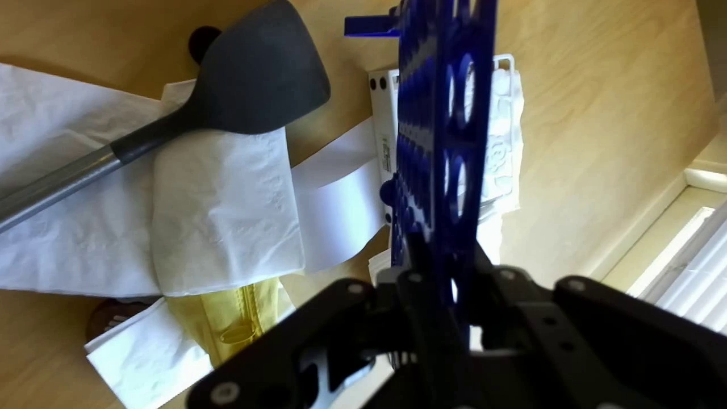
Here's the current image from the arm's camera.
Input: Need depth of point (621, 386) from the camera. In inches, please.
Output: ~3.0 in
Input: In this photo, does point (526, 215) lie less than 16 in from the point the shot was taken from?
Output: no
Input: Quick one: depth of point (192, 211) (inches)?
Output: ~12.5 in
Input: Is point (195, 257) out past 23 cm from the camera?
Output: yes
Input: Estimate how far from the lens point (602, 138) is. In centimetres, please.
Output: ~57.2 cm
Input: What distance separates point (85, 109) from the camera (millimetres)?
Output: ~306 mm
